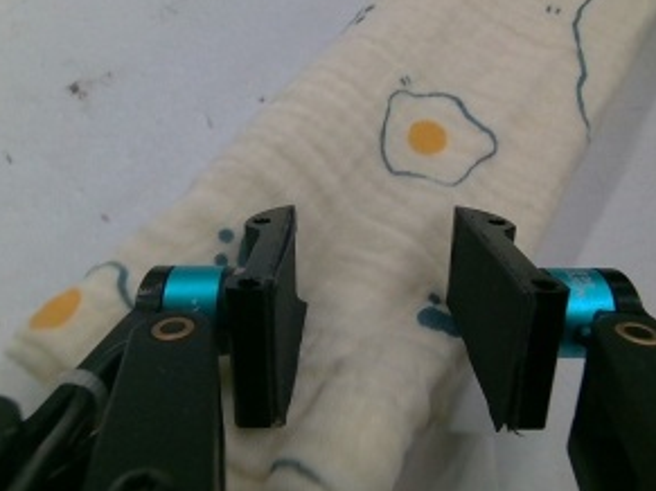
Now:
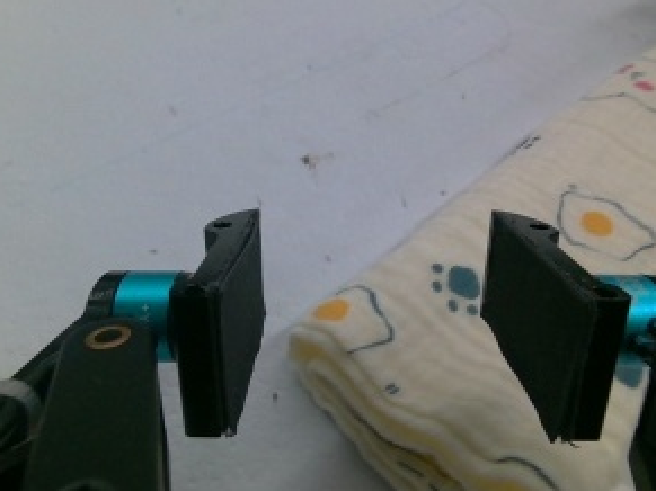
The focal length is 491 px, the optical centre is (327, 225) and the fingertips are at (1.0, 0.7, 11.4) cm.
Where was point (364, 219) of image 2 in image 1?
[154, 157]
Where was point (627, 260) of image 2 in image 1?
[459, 183]
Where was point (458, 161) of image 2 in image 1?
[283, 57]
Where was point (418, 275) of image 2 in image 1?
[195, 248]
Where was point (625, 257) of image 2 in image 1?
[457, 180]
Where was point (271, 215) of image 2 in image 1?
[24, 172]
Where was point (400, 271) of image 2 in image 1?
[170, 240]
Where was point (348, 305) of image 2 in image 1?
[80, 298]
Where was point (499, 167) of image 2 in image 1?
[321, 58]
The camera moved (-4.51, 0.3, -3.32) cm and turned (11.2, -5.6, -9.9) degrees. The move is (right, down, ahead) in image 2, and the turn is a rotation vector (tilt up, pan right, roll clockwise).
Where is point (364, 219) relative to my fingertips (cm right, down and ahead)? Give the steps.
In image 1: (154, 157)
Lens distortion: small
Corrected for the turn = (154, 157) rotated by (-11.2, 5.6, 9.9) degrees = (214, 230)
Disparity in x = 214 - 364 = -150 px
Pixels from centre = 214 - 327 = -113 px
Depth = (focal length * move right - pixels from centre * move ahead) / disparity = (491 * (-4.51) - (-113) * (-3.32)) / (-150) = (-2214.41 - 375.16) / (-150) = -2589.57 / (-150) = 17.3 cm
Right of the camera = (x - centre x) * depth / focal length = (364 - 327) * 17.3 / 491 = 1.3 cm
Down from the camera = (y - centre y) * depth / focal length = (219 - 225) * 17.3 / 491 = -0.2 cm
Offset = (right, down, depth) - fingertips = (1.3, -0.2, 17.3) - (1.0, 0.7, 11.4) = (0.3, -0.9, 5.9) cm
Between the fingers? no
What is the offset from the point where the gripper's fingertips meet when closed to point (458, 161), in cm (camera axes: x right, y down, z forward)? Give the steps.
In image 1: (283, 57)
Lens distortion: small
Corrected for the turn = (283, 57) rotated by (-11.2, 5.6, 9.9) degrees = (352, 158)
Disparity in x = 352 - 458 = -106 px
Pixels from centre = 352 - 327 = 25 px
Depth = (focal length * move right - pixels from centre * move ahead) / disparity = (491 * (-4.51) - 25 * (-3.32)) / (-106) = (-2214.41 - (-83)) / (-106) = -2131.41 / (-106) = 20.1 cm
Right of the camera = (x - centre x) * depth / focal length = (458 - 327) * 20.1 / 491 = 5.4 cm
Down from the camera = (y - centre y) * depth / focal length = (161 - 225) * 20.1 / 491 = -2.6 cm
Offset = (right, down, depth) - fingertips = (5.4, -2.6, 20.1) - (1.0, 0.7, 11.4) = (4.4, -3.3, 8.7) cm
Between the fingers? no
